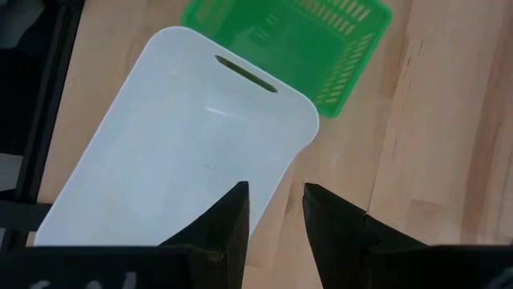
[request] In the gripper's frame of reference, is the green basket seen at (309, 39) up or down from the jaws' axis, and how much?
A: down: 6.4 cm B: up: 6.4 cm
[reply] B: up: 6.4 cm
[request] Looking at the gripper, is the green basket off to its left or its right?
A: right B: left
[reply] A: right
[request] What's the camera's distance to the green basket?
A: 18.2 cm B: 27.3 cm
[reply] B: 27.3 cm
